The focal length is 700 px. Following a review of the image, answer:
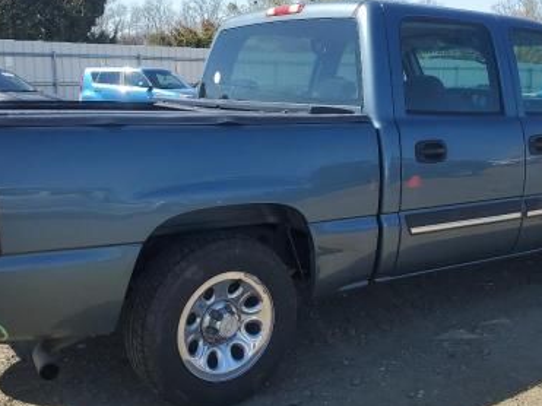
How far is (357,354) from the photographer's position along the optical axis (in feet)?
13.3

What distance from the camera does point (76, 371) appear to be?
3798 millimetres

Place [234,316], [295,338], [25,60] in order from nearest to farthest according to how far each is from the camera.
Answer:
1. [234,316]
2. [295,338]
3. [25,60]

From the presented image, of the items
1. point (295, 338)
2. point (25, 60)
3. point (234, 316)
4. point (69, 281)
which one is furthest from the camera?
point (25, 60)

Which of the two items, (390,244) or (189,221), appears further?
(390,244)

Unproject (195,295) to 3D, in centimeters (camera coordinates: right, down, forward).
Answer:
(-35, 42, 320)

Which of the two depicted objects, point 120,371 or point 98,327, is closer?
point 98,327

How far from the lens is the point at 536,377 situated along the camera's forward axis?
12.3 feet

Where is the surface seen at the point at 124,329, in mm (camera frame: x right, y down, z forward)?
(-679, 589, 3268)

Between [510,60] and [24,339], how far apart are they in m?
3.28

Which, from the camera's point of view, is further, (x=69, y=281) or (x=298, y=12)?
(x=298, y=12)

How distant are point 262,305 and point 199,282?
413 mm

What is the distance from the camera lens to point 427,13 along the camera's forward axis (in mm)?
4094

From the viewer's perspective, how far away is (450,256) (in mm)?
4115

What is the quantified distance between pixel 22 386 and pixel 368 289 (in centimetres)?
247

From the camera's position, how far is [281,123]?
3.36 m

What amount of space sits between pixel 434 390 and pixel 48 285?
6.59 feet

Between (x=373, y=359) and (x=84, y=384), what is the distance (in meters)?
1.59

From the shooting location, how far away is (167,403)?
3.44 m

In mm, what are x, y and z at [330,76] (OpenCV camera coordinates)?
(351, -737, 4073)

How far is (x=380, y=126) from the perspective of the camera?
3.67m

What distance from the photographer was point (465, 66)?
4286 millimetres

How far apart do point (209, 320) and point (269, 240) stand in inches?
22.1
